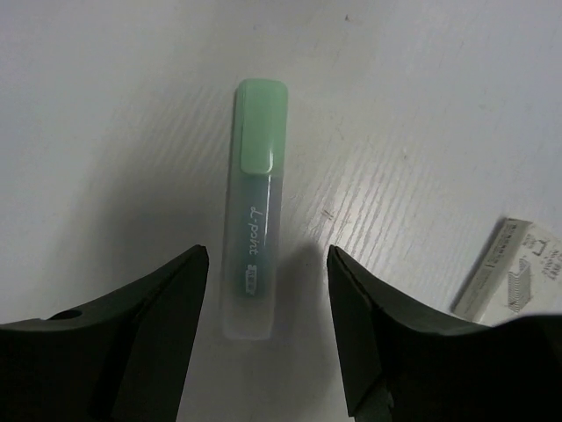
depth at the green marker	16cm.
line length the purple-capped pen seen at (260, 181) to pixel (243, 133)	Not found.
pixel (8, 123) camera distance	16cm.
